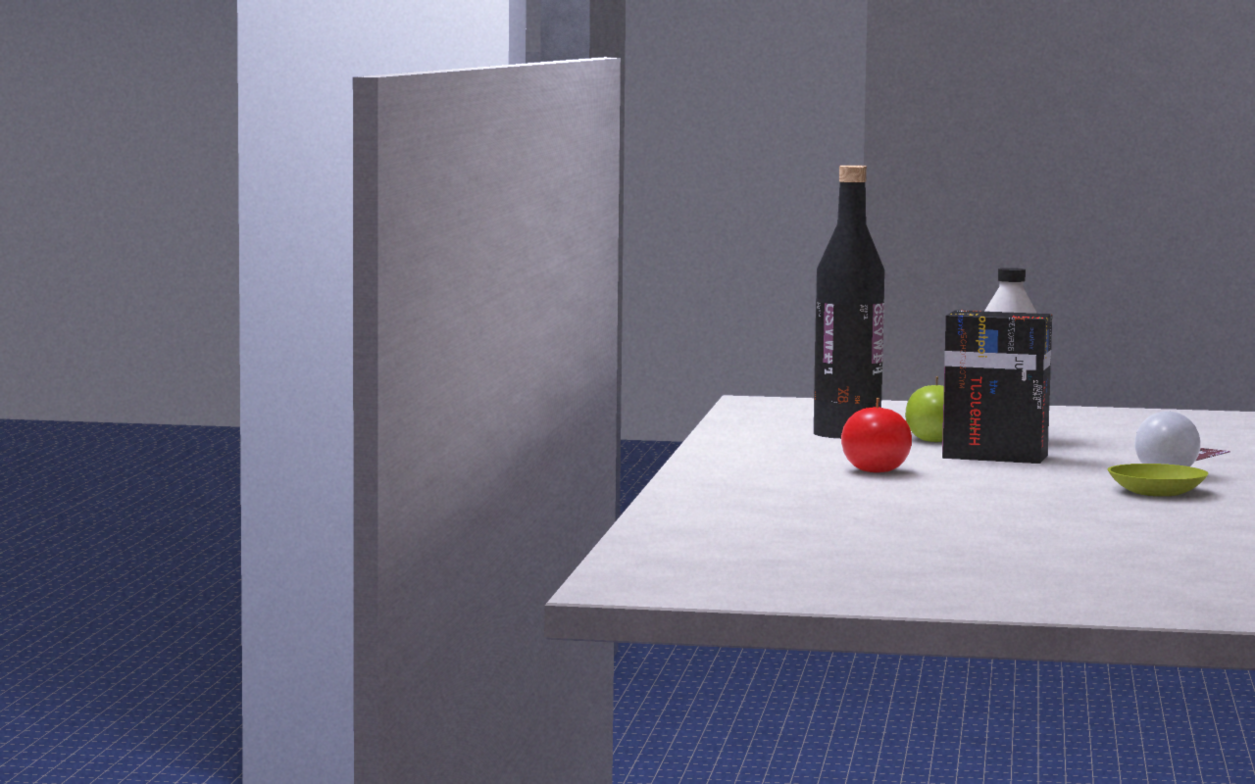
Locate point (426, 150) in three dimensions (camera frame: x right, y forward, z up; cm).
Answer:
(-17.0, 234.3, 20.3)

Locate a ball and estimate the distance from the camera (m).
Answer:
(1168, 440), 2.833 m

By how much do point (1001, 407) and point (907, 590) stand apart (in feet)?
2.302

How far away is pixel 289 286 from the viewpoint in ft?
13.047

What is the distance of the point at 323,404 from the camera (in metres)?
3.992

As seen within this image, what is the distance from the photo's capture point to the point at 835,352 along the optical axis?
3.086 metres

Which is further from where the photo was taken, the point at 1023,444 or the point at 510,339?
the point at 1023,444

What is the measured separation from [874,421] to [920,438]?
253mm

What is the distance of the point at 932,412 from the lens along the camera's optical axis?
304.6 centimetres

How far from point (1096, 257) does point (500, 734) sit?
14.517 feet

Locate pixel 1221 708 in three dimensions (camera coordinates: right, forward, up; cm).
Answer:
(99.2, 465.2, -52.9)

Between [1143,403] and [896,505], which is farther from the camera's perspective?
[1143,403]

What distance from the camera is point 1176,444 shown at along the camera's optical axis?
9.291 feet

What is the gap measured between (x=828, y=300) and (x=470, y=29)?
1.004 m

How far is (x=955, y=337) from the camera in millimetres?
2945

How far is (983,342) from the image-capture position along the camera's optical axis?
9.635 ft

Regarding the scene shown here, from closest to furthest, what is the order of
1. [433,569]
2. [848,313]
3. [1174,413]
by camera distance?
[433,569] < [1174,413] < [848,313]

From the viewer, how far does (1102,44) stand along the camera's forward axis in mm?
6875

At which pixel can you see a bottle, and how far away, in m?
[848,315], 3.077 m
